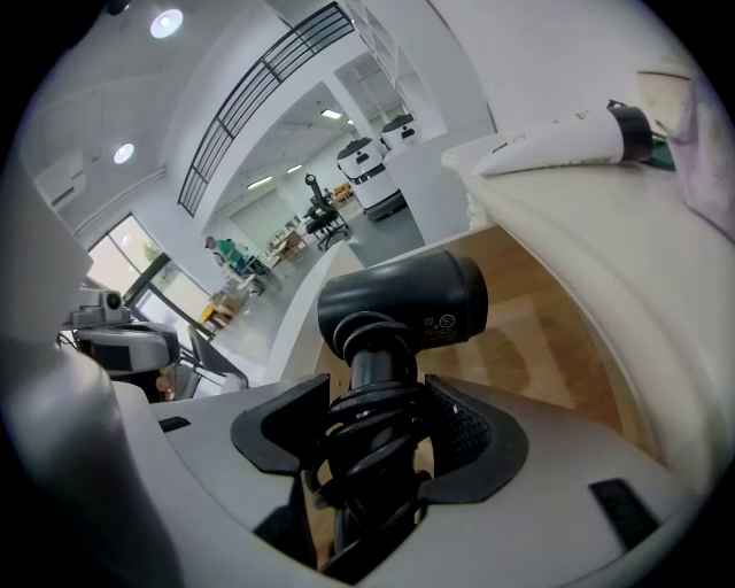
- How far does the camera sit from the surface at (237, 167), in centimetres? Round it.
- 248 cm
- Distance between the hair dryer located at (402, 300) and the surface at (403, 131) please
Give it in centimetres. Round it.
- 239 cm
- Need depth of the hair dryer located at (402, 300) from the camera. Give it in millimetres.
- 112 mm
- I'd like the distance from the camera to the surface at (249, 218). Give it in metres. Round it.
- 4.09 m
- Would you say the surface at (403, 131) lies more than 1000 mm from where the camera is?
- yes
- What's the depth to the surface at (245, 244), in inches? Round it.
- 164 in
